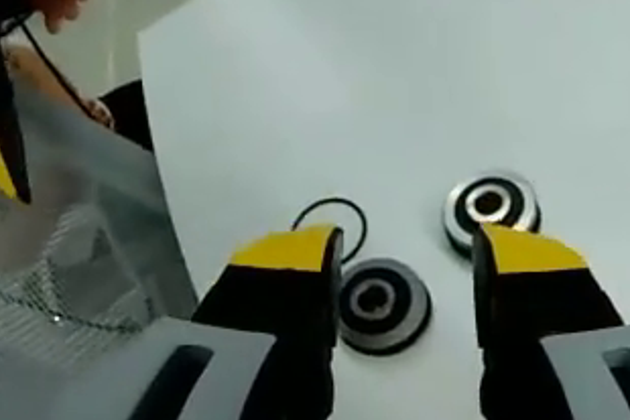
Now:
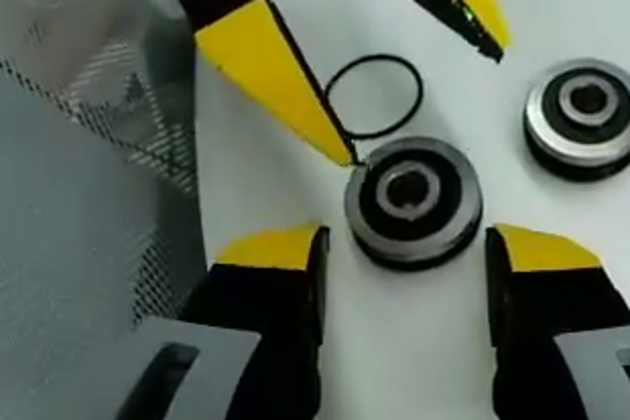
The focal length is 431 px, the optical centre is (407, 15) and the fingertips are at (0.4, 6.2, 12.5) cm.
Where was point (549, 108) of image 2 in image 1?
[460, 216]
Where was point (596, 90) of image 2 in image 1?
[493, 195]
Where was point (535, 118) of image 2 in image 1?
[452, 226]
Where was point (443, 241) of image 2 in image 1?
[405, 329]
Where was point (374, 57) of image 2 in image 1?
[323, 202]
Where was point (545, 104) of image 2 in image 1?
[457, 214]
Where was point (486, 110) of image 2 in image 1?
[415, 227]
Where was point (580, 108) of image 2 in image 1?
[482, 211]
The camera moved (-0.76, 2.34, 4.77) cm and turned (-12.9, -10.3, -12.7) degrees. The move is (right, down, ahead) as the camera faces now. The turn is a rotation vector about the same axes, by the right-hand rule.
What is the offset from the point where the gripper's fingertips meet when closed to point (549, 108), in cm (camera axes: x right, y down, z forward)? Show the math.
Same point in image 1: (460, 216)
Lens distortion: too large to triangulate
Depth ≈ 13.3 cm
Right of the camera ≈ 4.6 cm
Down from the camera ≈ 3.0 cm
Offset = (right, down, depth) - fingertips = (4.6, 3.0, 13.3) - (0.4, 6.2, 12.5) = (4.2, -3.2, 0.8) cm
Between the fingers? no
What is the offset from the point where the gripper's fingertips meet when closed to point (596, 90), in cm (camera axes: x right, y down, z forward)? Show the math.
Same point in image 1: (493, 195)
Lens distortion: too large to triangulate
Depth ≈ 13.1 cm
Right of the camera ≈ 6.2 cm
Down from the camera ≈ 2.5 cm
Offset = (right, down, depth) - fingertips = (6.2, 2.5, 13.1) - (0.4, 6.2, 12.5) = (5.8, -3.7, 0.6) cm
Between the fingers? no
